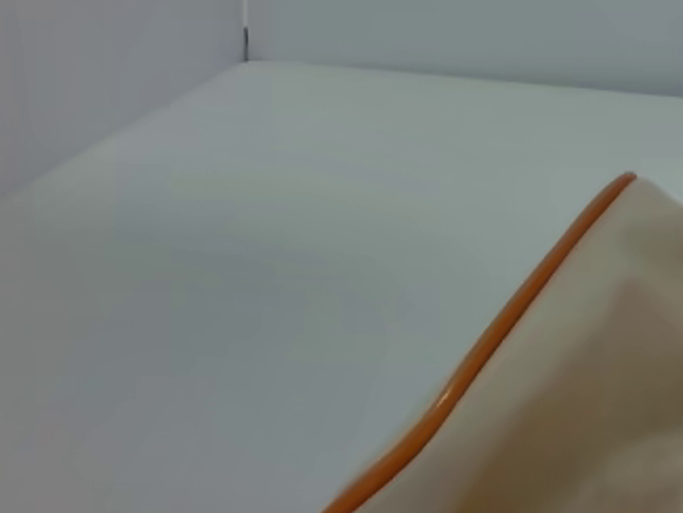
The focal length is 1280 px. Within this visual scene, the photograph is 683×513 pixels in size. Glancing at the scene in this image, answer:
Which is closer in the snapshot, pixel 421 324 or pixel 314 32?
pixel 421 324

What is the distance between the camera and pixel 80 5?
713mm

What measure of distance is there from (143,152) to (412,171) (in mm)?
158

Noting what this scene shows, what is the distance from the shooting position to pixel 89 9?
724mm

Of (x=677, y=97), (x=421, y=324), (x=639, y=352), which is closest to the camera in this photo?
(x=639, y=352)

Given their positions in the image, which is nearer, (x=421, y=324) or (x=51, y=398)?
(x=51, y=398)

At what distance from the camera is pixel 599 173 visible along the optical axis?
2.306 feet

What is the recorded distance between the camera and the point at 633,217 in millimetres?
316

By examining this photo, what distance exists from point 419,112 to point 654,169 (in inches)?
6.55

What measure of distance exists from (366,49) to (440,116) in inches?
5.12

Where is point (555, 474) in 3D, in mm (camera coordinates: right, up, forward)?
(44, -45, 271)

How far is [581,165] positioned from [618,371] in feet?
1.47

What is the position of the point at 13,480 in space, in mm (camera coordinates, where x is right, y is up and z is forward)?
(-108, -74, 423)

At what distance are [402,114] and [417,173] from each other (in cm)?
11.6

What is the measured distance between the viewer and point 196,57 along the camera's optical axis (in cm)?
86.8

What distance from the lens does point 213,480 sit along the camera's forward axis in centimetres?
42.3

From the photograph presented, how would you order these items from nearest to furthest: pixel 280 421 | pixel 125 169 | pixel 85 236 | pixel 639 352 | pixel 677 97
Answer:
pixel 639 352 → pixel 280 421 → pixel 85 236 → pixel 125 169 → pixel 677 97

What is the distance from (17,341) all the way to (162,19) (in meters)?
0.35

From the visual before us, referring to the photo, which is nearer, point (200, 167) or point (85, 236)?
point (85, 236)

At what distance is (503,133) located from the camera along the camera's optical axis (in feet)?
2.53

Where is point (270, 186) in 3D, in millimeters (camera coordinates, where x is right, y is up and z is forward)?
(-38, 38, 684)

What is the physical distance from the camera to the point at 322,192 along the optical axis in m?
0.68

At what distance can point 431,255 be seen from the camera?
59.7cm
